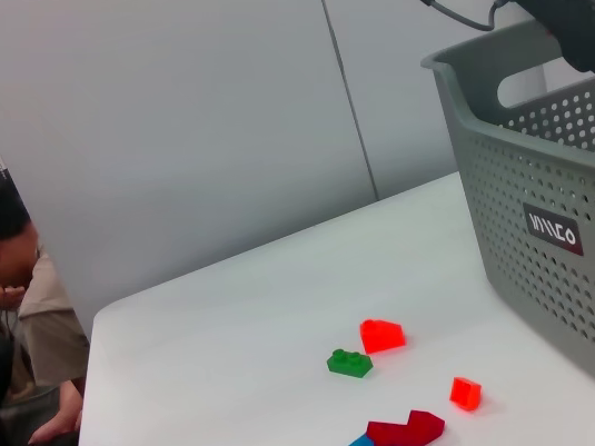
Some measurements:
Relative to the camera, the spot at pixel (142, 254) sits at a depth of 82 cm.
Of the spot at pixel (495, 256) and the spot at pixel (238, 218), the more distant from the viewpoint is the spot at pixel (238, 218).
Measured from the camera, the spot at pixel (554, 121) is 57 cm away.
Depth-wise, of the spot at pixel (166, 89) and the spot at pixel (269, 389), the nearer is the spot at pixel (269, 389).
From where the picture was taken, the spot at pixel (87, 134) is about 77 cm away.
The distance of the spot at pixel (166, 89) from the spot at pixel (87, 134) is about 10 cm.
